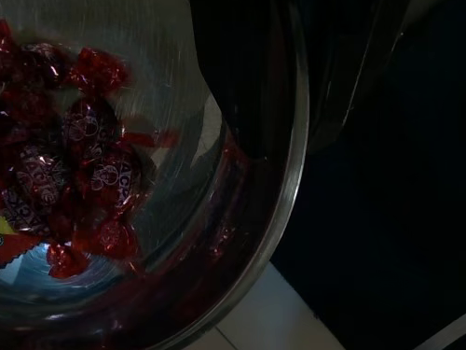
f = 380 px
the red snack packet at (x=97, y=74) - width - 0.017 m
